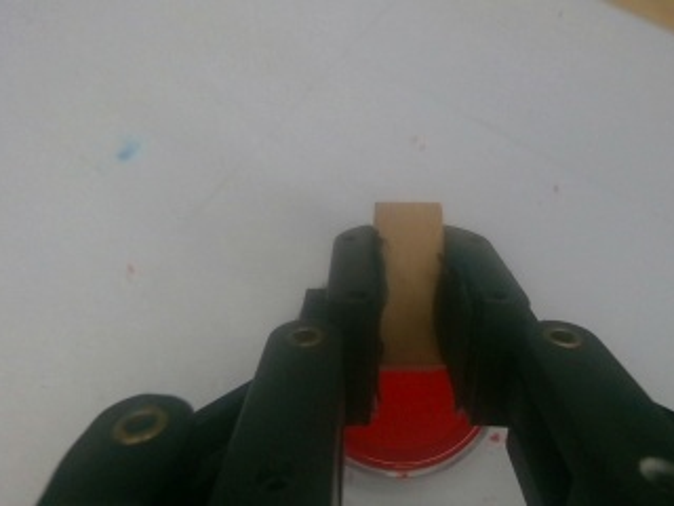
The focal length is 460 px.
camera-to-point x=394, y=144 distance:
0.233 m
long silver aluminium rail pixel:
Long silver aluminium rail not found
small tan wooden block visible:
Yes
